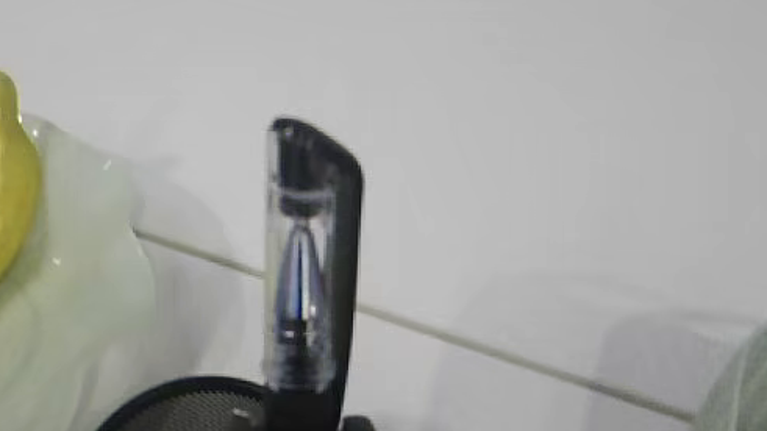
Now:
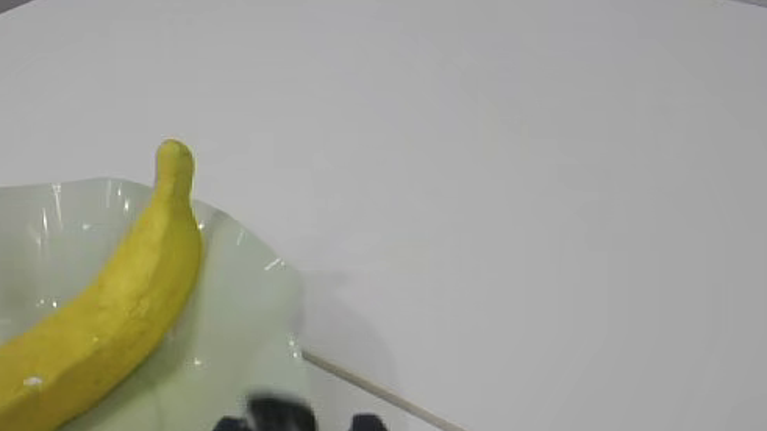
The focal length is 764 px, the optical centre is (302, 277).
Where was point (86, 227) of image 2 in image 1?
out of view
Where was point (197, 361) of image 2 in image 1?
[56, 260]
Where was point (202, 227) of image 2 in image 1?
[35, 138]
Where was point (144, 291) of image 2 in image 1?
out of view
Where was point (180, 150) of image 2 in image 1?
[0, 78]
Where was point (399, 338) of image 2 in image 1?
[227, 208]
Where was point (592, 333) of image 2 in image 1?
[381, 179]
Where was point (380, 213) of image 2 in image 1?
[198, 90]
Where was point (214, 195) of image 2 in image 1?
[40, 92]
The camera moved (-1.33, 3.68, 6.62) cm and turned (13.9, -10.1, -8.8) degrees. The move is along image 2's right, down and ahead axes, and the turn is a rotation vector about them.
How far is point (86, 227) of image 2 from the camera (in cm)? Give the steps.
In image 1: out of view, so can't triangulate
Depth ~ 36.6 cm
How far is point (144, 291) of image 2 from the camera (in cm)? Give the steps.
In image 1: out of view, so can't triangulate
Depth ~ 32.3 cm
